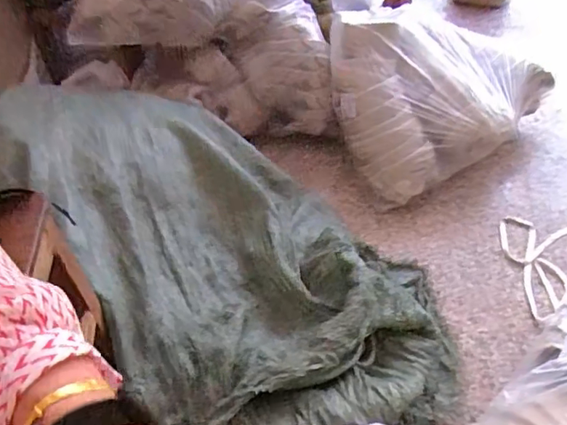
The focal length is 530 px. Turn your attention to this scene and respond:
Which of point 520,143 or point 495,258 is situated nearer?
point 495,258

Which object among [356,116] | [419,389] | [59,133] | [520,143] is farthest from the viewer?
[520,143]

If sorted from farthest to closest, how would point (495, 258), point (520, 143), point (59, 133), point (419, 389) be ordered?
point (520, 143), point (495, 258), point (59, 133), point (419, 389)

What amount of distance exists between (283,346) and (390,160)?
446mm

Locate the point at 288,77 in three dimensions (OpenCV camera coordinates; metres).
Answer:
(0.011, -0.299, 1.167)

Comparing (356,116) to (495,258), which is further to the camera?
(356,116)

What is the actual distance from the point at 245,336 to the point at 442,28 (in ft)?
2.74

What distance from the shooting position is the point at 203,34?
3.551 feet

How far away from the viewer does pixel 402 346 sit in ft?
2.75

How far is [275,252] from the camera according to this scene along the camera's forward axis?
911 mm

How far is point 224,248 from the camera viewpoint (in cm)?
92.6

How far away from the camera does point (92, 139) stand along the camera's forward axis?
0.87 metres

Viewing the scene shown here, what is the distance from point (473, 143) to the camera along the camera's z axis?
1.05 meters

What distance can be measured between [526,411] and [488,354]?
0.22m

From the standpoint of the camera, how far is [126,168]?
880mm

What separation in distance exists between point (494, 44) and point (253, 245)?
0.80 meters

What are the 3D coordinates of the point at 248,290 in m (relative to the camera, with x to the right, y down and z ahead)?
(-0.060, 0.134, 0.919)

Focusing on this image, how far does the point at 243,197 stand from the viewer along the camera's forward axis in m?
0.97

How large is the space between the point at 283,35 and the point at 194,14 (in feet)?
0.63

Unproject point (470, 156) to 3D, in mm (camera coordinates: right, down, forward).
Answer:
(385, -115, 1071)

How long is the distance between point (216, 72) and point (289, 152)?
0.806ft

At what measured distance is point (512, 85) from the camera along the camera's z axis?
1.12 metres
